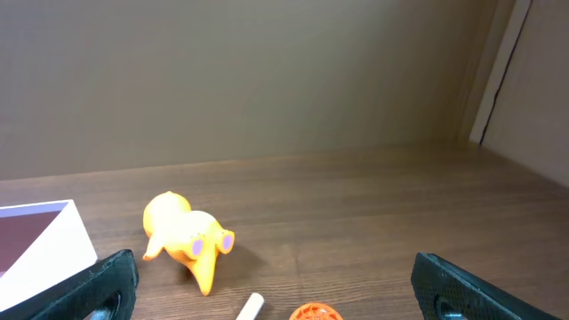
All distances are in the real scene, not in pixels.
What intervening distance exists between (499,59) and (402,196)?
40.4cm

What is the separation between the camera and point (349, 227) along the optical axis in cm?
41.7

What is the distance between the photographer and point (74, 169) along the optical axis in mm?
597

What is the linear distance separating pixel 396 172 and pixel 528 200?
8.15 inches

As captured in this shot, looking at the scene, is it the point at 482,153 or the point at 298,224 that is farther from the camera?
the point at 482,153

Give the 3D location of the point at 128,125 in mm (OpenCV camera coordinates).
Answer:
(-308, -67, 577)

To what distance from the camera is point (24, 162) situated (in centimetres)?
57.6

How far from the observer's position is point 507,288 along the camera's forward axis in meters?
0.313

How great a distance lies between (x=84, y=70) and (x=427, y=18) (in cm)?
66.5

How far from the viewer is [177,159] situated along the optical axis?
62.2cm

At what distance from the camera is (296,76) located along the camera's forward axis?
585 mm

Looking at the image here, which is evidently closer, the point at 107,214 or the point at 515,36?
the point at 107,214

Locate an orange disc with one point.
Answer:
(311, 313)

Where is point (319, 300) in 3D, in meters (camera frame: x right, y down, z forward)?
(0.040, 0.151, 0.307)

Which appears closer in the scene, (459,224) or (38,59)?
(459,224)

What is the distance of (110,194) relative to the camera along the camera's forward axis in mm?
518

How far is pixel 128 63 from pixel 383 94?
0.517 meters

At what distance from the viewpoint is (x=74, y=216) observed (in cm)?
33.1

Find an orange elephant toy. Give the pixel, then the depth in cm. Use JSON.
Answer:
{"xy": [182, 240], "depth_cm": 30.7}
